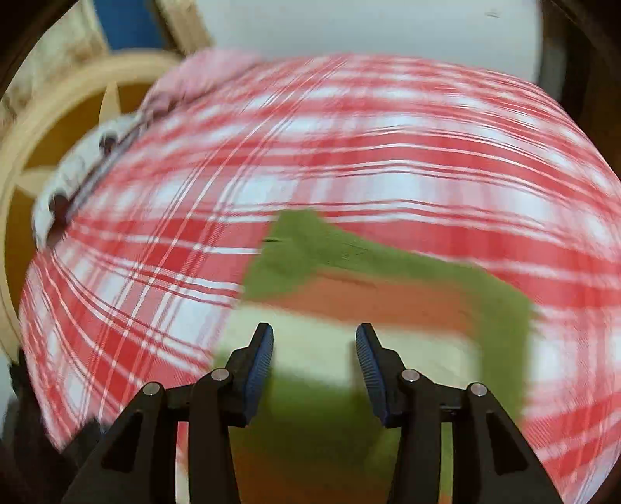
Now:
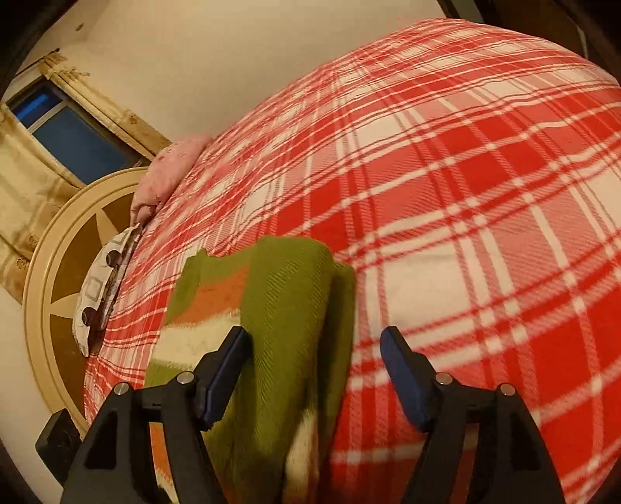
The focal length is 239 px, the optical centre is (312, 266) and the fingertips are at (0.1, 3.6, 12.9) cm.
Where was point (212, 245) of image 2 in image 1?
[311, 198]
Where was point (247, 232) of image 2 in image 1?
[399, 223]
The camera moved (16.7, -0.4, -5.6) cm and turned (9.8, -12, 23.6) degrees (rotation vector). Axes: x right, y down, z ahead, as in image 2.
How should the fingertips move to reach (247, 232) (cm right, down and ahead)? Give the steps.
In image 1: (399, 223)
Lens distortion: small
With the camera's turn undone = (399, 223) rotated by (-9.8, 12, -23.6) degrees = (437, 218)
Shift in x = 437 − 247 = 190 px
Pixels from centre = 437 − 312 = 125 px
Depth = (focal length × move right − pixels from centre × move ahead) / shift = (239 × 16.7 − 125 × (-5.6)) / 190 = (3991.3 − (-700)) / 190 = 4691.3 / 190 = 24.7 cm
Right of the camera ≈ -7.0 cm
Down from the camera ≈ -3.6 cm
Offset = (right, down, depth) − fingertips = (-7.0, -3.6, 24.7) − (0.1, 3.6, 12.9) = (-7.1, -7.2, 11.8) cm
Between the fingers? no
